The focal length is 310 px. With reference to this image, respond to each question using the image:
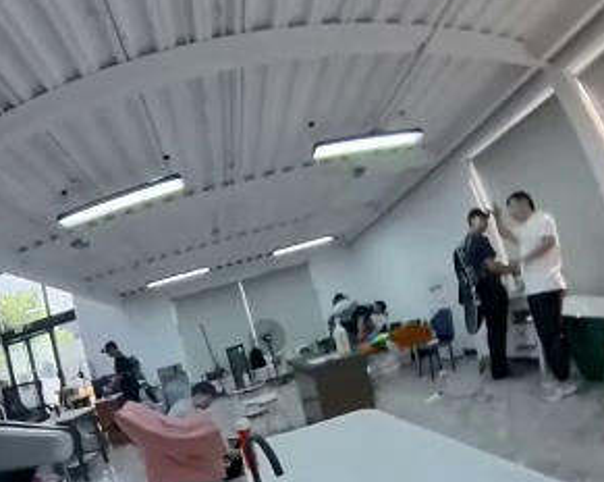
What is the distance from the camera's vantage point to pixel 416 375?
4117 millimetres

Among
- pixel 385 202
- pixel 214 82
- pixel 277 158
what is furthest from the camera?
pixel 385 202

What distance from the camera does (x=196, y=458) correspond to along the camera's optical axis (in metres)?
1.602

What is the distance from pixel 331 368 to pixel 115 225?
2950 mm

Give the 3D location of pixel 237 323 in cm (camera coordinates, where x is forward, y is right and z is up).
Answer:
(467.9, -98.0, -126.0)

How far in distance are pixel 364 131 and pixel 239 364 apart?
3570 millimetres

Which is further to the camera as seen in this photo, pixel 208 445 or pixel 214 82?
pixel 214 82

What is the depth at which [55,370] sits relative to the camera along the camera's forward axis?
11.732 feet

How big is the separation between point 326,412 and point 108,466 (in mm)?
2726

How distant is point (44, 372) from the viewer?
351.1cm

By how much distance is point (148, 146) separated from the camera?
255.4 centimetres

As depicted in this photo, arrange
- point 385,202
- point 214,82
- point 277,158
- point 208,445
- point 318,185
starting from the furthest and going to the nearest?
point 385,202 → point 318,185 → point 277,158 → point 214,82 → point 208,445

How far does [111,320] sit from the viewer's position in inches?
163.48

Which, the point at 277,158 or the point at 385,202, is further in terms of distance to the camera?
the point at 385,202

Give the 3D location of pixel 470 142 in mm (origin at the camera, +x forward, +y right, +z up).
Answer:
(4185, 2210, 1350)

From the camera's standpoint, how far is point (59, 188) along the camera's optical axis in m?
2.405

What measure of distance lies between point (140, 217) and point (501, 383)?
4.397 metres

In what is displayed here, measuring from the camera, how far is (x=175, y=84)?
2093 millimetres

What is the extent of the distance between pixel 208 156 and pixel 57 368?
403.0cm

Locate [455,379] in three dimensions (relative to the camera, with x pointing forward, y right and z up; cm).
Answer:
(347.2, 191.5, -152.2)

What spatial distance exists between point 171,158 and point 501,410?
11.952 feet

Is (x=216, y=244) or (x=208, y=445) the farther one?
(x=216, y=244)

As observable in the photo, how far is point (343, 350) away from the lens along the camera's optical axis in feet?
9.115
